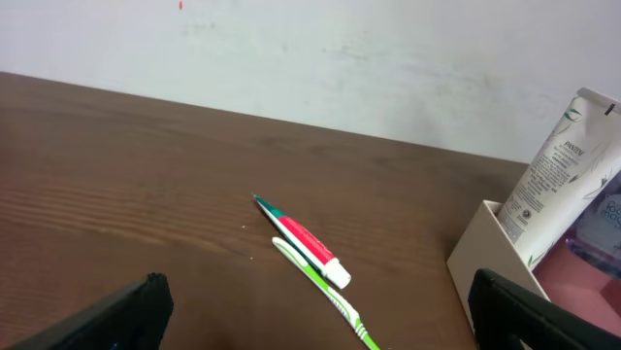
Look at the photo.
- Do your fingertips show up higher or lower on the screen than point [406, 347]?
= Higher.
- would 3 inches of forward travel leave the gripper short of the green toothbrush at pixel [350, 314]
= Yes.
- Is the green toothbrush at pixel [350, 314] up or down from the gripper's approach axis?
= down
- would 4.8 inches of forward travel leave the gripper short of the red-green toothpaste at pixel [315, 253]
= Yes.
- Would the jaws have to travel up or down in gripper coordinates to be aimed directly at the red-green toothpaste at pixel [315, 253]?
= down
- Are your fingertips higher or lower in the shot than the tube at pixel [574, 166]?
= Lower.
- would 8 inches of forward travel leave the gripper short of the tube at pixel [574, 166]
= No.
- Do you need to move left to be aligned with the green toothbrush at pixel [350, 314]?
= No.
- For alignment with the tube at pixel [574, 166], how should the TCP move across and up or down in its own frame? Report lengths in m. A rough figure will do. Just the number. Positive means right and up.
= (+0.21, -0.03)
